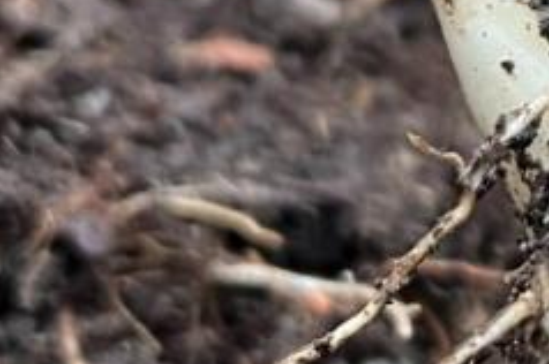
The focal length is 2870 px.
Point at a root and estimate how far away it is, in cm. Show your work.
Location: (307, 291)
Endpoints: (211, 266), (409, 316)
Size in pixels = √((409 − 211)² + (316 − 266)²) = 204 px
Real size ≈ 1.8 cm
Depth = focal length × real size / size in pixels = 2870 × 1.8 / 204 = 25.3 cm
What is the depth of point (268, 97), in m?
0.276
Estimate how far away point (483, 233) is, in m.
0.266
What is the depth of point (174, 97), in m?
0.269
